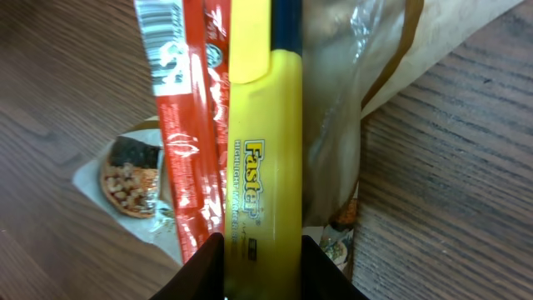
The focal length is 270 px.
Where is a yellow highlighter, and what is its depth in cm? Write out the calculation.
Pixel: (263, 199)
Edges: (228, 149), (301, 150)
Apparent span = √((301 − 228)² + (150 − 149)²) = 73 px
Actual span ≈ 2.2 cm
Distance from the camera = focal length × actual span ÷ apparent span = 270 × 2.2 ÷ 73 = 8.1 cm
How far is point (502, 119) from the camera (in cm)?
9.8
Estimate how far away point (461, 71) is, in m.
0.10
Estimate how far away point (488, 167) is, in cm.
10.0
